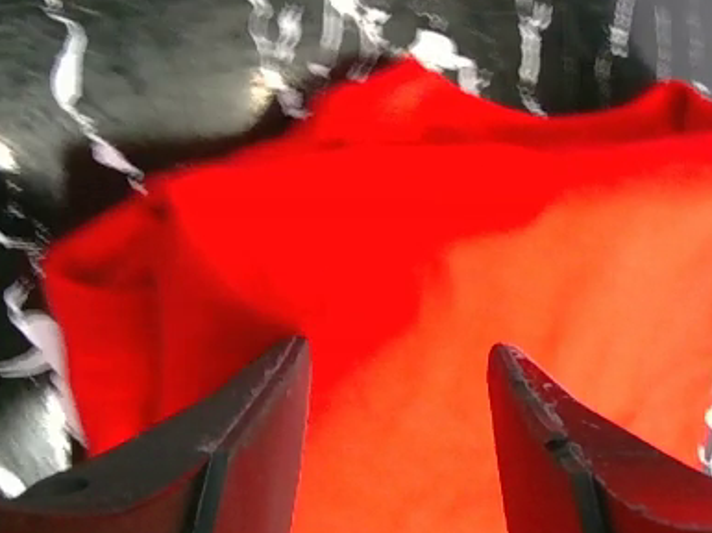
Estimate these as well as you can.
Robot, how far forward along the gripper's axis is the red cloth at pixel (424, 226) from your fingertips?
Around 3.0 cm to go.
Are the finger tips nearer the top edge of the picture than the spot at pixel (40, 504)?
Yes.
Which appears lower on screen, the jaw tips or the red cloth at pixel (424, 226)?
In the image, the jaw tips appear lower than the red cloth at pixel (424, 226).
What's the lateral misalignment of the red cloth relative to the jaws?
I'd say 0.5 cm right.
